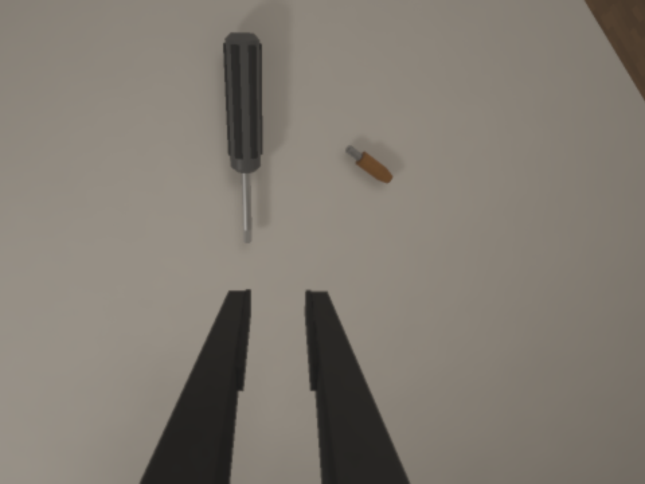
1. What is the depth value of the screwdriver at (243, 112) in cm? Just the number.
24.0
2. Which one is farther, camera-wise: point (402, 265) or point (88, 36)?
point (402, 265)
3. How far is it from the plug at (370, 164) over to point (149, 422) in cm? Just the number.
29.6
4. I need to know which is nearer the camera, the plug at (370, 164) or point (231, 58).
point (231, 58)
